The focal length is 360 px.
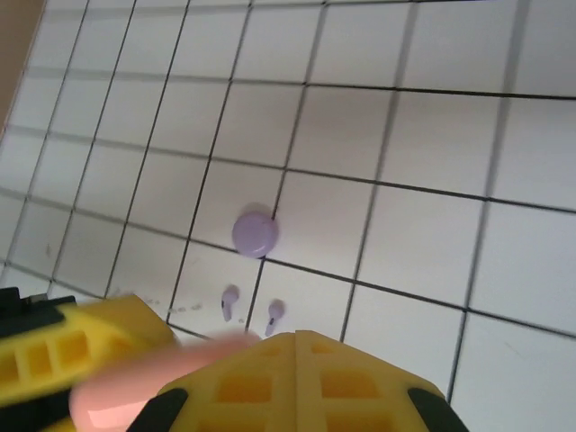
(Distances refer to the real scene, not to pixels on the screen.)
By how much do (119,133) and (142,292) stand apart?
0.725ft

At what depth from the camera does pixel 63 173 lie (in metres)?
0.511

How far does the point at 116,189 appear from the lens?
1.543 ft

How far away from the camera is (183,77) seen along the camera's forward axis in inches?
18.26

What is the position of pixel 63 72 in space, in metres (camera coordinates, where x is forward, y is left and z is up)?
(0.550, 0.350, 0.230)

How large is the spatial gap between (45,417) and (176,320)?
0.940ft

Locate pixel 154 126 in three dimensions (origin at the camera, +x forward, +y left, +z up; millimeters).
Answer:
(466, 176, 123)

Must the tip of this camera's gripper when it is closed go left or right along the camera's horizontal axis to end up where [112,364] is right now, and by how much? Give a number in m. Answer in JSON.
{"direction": "left", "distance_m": 0.062}

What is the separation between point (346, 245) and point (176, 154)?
24.3 cm

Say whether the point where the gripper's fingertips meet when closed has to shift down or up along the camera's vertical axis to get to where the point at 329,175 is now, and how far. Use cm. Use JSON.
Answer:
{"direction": "up", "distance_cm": 8.1}

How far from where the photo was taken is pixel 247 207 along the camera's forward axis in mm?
399

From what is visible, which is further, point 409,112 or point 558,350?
point 409,112

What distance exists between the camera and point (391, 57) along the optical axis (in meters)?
0.371

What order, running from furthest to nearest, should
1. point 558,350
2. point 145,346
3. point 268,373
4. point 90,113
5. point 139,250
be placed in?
point 90,113
point 139,250
point 558,350
point 145,346
point 268,373

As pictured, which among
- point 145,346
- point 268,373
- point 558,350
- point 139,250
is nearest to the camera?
point 268,373

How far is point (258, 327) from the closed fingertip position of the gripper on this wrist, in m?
0.290

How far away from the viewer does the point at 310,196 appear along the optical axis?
376 mm

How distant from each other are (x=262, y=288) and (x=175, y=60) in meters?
0.326

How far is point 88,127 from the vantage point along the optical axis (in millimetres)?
509

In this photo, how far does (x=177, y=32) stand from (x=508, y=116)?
1.369 ft

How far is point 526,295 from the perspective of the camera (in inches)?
11.62

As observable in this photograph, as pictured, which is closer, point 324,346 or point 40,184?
point 324,346

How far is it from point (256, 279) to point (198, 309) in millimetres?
79

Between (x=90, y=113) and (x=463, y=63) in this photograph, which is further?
(x=90, y=113)

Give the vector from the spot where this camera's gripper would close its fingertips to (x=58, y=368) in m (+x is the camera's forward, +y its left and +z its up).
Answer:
(0.027, 0.080, -0.016)

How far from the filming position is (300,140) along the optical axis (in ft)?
1.282

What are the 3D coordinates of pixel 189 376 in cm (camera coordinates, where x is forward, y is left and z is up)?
(6.8, 1.9, -3.0)
